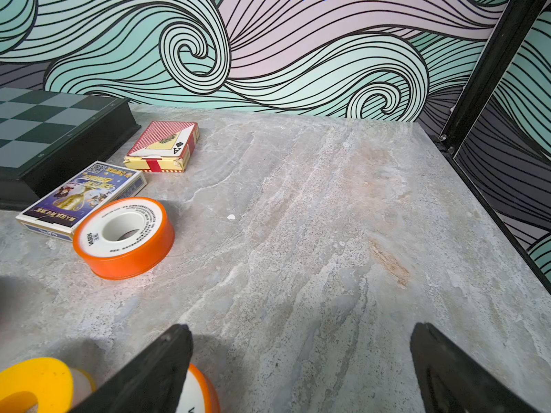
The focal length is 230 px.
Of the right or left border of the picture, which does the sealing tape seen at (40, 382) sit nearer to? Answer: Left.
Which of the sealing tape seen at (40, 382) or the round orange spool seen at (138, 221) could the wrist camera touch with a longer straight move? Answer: The round orange spool.
